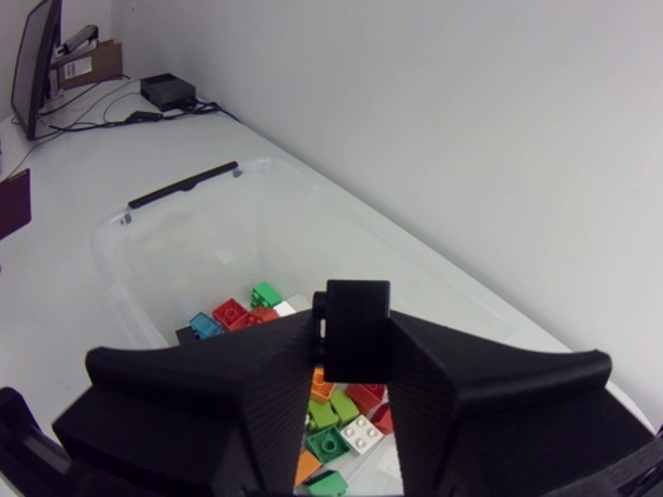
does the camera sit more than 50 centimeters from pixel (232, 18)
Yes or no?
Yes
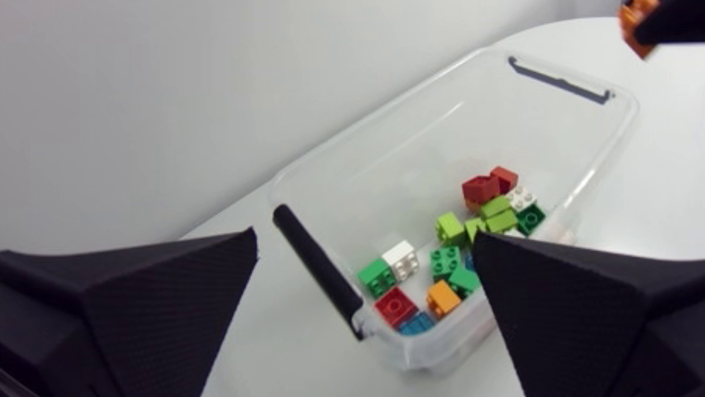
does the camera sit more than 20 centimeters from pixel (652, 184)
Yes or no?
Yes
